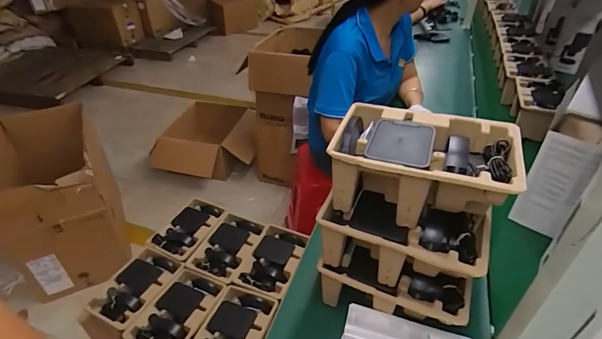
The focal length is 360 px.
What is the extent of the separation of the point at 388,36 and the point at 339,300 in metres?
0.818

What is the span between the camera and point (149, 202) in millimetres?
1888

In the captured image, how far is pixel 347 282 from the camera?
563 millimetres

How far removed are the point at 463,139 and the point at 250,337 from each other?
62.4cm

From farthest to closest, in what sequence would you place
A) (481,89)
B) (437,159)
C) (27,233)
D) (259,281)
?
(481,89) > (27,233) > (259,281) > (437,159)

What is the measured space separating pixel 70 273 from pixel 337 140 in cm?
142.2

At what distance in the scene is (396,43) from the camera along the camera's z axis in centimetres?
109.2

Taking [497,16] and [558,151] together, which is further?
[497,16]

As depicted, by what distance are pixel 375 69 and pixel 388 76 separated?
5.7 centimetres

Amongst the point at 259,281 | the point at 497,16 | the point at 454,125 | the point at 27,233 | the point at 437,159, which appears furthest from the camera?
the point at 497,16

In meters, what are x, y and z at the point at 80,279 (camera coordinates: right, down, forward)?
(-0.914, 0.458, 1.447)

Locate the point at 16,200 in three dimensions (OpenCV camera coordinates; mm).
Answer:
(-986, 107, 1197)

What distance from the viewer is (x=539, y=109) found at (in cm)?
102.8

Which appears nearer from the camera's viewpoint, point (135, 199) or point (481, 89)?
point (481, 89)

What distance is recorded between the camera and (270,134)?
6.291 feet

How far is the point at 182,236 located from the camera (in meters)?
1.056

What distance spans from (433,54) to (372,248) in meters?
1.412

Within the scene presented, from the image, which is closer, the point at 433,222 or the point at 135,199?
the point at 433,222

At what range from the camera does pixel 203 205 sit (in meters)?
1.154

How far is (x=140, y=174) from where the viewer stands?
2133mm

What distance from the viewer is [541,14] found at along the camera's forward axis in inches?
72.04

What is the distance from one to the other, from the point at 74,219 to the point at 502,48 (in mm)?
1775

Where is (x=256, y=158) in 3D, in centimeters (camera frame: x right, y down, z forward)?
(-25.4, -6.2, 202.8)
